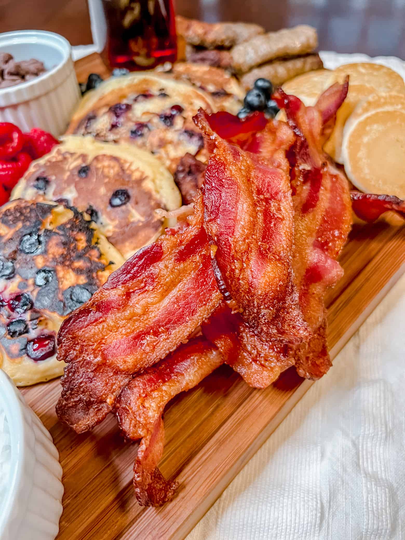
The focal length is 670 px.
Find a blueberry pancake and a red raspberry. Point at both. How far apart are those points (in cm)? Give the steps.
Blueberry pancake: pixel (105, 188), depth ≈ 37.9 cm
Red raspberry: pixel (39, 142), depth ≈ 42.4 cm
Difference in the image plane ≈ 6.0 cm
Depth difference = 42.4 - 37.9 = 4.5 cm
Straight-line distance = √(difference in the image plane² + depth difference²) = √(6.0² + 4.5²) = 7.5 cm
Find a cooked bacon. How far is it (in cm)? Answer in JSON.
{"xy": [317, 202], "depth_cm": 33.5}
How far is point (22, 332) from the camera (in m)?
0.332
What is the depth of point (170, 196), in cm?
37.8
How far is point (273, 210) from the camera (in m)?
0.311
